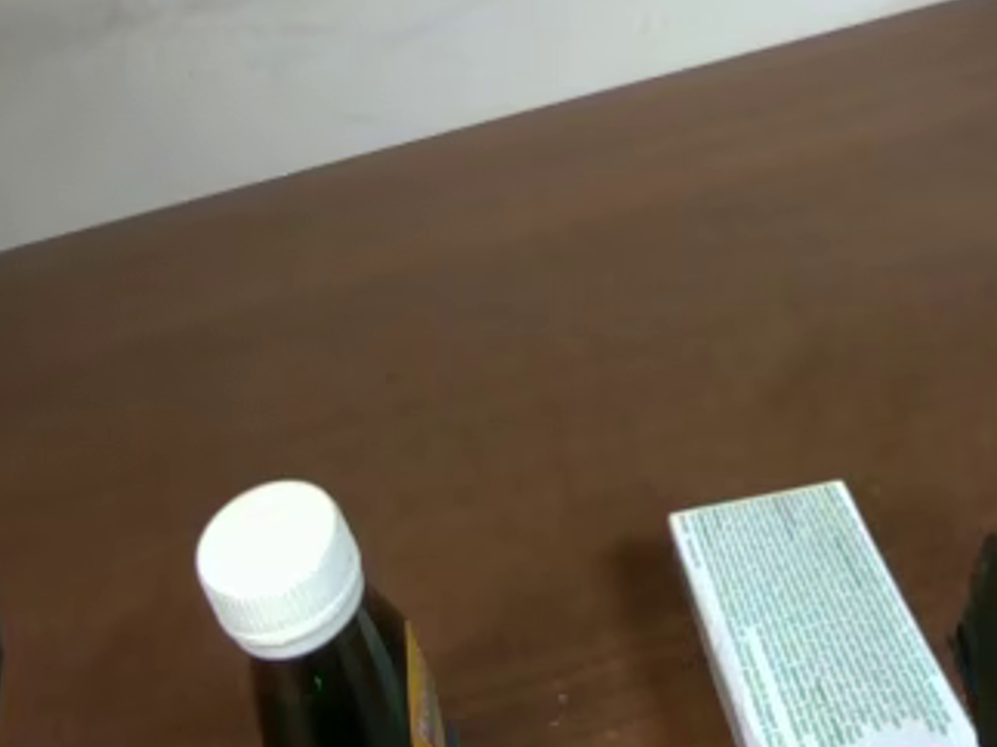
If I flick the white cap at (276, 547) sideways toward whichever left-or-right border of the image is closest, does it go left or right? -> Left.
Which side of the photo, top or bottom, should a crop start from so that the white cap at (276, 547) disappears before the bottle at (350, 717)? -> Top.
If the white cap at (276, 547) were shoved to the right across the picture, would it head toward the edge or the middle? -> The middle.
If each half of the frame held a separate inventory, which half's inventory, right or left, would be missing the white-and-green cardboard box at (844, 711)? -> Left.
